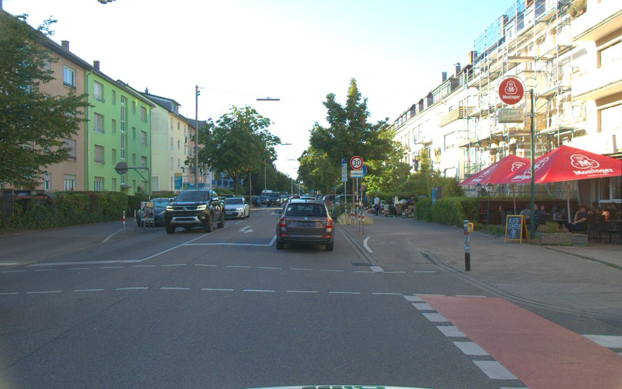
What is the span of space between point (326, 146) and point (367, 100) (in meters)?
3.38

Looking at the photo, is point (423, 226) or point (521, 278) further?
point (423, 226)

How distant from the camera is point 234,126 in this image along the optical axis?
53914 mm

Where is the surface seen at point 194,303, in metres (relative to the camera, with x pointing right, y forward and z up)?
(-1.72, 7.38, -1.50)

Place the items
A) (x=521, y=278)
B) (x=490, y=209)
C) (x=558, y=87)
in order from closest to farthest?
(x=521, y=278) < (x=490, y=209) < (x=558, y=87)

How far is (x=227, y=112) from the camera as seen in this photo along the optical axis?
56.4 meters

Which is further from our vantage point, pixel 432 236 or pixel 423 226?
pixel 423 226

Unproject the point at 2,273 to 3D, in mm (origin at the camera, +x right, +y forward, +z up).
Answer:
(-4317, 7192, -1080)

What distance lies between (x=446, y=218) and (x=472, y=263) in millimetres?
12687

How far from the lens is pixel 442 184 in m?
31.8

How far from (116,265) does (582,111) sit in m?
24.4

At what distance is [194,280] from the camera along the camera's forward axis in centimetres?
931

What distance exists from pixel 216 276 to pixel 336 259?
14.4ft

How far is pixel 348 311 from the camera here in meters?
7.10

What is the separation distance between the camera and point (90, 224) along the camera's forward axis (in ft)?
90.7

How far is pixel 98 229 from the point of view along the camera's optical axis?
2381 cm

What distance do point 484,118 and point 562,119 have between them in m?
10.2

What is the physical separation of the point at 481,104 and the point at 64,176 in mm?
32074

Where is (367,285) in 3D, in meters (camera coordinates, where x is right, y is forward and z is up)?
(0.94, 9.45, -1.63)

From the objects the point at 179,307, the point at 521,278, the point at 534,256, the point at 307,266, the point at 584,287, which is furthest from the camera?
the point at 534,256

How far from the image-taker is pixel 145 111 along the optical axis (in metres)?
61.9

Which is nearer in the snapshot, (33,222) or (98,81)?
(33,222)

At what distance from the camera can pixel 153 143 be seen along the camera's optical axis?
72.3 meters
